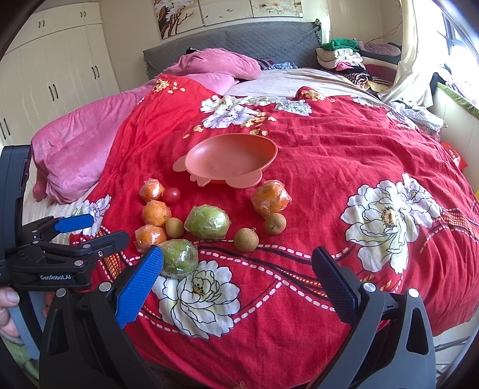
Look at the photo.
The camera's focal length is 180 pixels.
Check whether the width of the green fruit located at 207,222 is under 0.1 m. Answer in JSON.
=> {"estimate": true}
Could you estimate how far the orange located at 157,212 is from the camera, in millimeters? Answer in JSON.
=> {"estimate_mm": 225}
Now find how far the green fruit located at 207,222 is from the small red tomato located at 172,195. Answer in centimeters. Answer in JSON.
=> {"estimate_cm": 9.2}
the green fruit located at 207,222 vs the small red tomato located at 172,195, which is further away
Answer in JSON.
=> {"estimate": "small red tomato"}
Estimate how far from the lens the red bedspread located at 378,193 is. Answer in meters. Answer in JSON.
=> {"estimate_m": 0.186}
